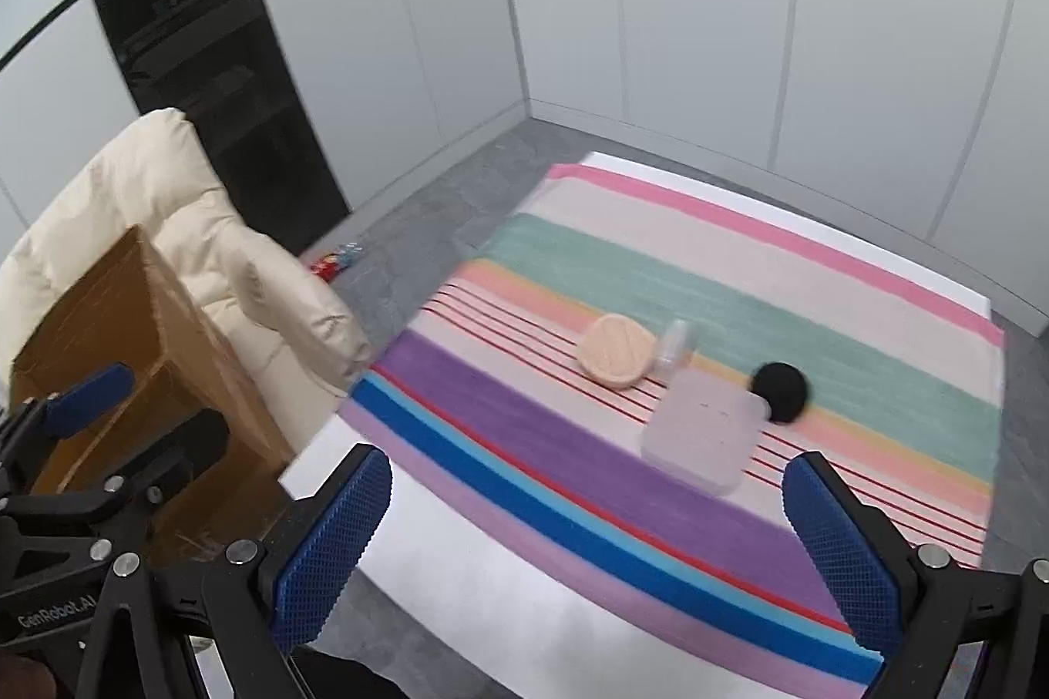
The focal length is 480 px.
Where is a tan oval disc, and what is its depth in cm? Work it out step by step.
Pixel: (613, 349)
Opposite edges: (584, 333), (648, 369)
Span in the image = √((648 - 584)² + (369 - 333)²) = 73 px
Actual span ≈ 6.3 cm
Depth = focal length × actual span / span in the image = 480 × 6.3 / 73 = 41.4 cm
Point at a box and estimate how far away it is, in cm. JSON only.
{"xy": [177, 360], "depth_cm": 24.3}
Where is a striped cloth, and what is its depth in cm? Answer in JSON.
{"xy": [481, 401], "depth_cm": 39.1}
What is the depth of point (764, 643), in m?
0.248
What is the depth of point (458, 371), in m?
0.411
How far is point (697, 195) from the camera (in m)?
0.540
